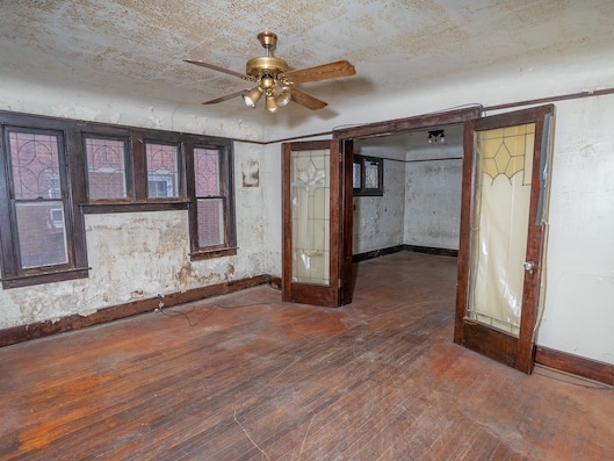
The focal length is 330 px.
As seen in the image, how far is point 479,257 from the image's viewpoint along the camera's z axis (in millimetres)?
3200

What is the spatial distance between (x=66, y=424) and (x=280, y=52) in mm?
2977

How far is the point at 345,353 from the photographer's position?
10.2 ft

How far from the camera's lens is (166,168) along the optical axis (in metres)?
4.35

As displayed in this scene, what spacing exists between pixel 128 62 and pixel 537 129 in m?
3.34

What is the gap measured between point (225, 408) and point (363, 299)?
2.83 meters

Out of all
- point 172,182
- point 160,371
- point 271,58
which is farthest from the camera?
point 172,182

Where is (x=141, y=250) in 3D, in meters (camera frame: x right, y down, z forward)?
(-2.07, 0.25, 4.13)

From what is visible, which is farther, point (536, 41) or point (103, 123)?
point (103, 123)

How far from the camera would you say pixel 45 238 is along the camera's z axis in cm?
355

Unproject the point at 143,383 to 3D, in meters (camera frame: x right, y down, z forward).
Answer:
(-1.31, 1.23, 2.63)

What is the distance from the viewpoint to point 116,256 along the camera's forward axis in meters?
3.95

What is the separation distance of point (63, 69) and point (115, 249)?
195cm

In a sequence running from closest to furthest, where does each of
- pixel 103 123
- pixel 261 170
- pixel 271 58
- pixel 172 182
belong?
pixel 271 58, pixel 103 123, pixel 172 182, pixel 261 170

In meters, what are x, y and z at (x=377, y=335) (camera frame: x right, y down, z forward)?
(0.76, 1.12, 3.55)

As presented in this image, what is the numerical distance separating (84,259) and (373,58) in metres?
3.61

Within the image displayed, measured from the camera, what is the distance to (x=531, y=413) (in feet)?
7.47

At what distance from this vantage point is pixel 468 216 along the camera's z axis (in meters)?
3.16

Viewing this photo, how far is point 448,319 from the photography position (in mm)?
3943

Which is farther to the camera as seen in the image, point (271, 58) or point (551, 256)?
point (551, 256)

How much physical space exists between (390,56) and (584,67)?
154 centimetres

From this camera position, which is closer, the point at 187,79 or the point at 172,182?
the point at 187,79

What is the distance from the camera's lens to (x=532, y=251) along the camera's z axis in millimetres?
2725
